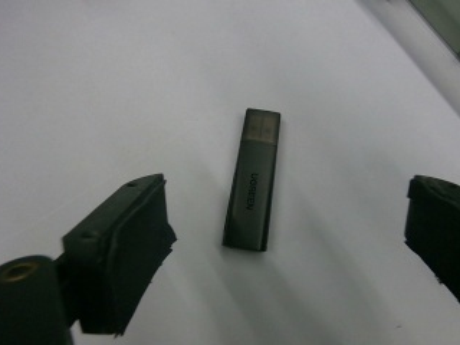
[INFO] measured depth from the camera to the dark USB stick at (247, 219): 0.127 meters.
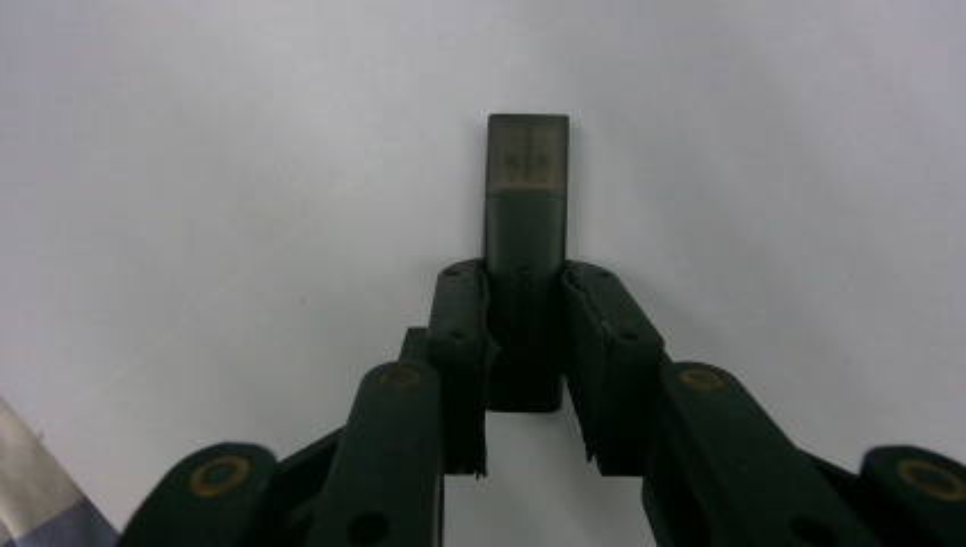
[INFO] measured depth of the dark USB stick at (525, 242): 0.085 meters.
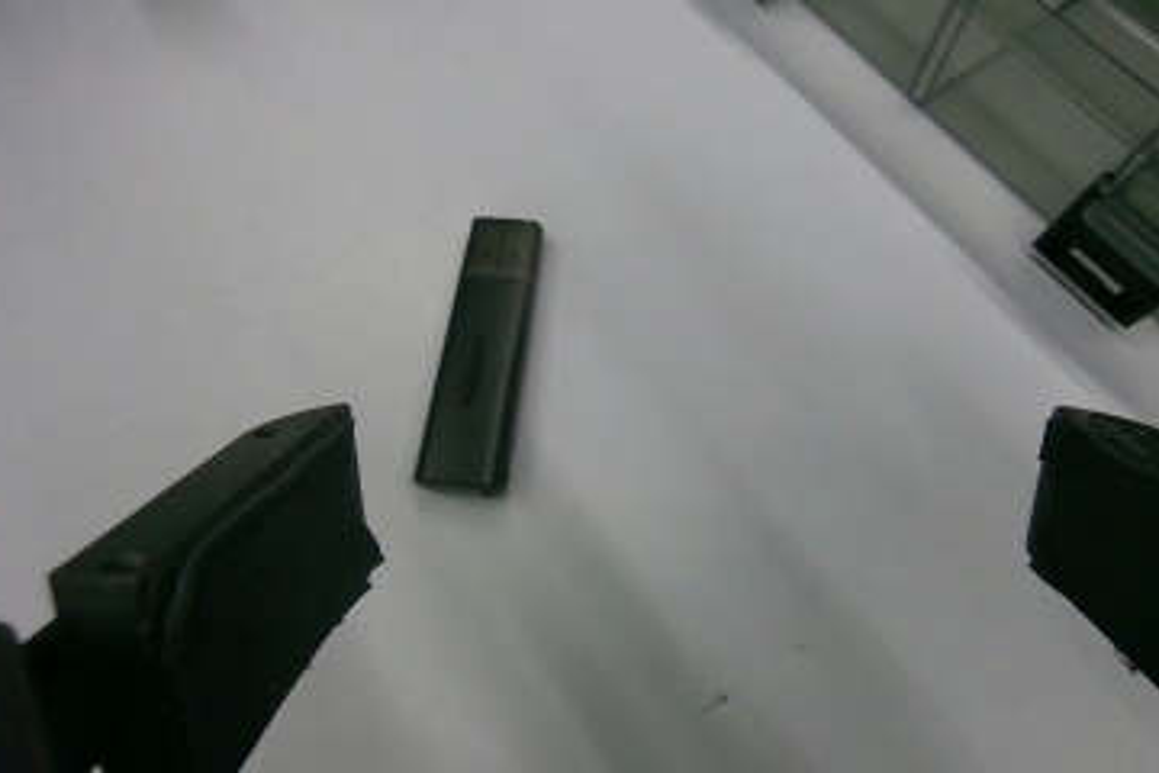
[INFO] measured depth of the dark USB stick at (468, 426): 0.138 meters.
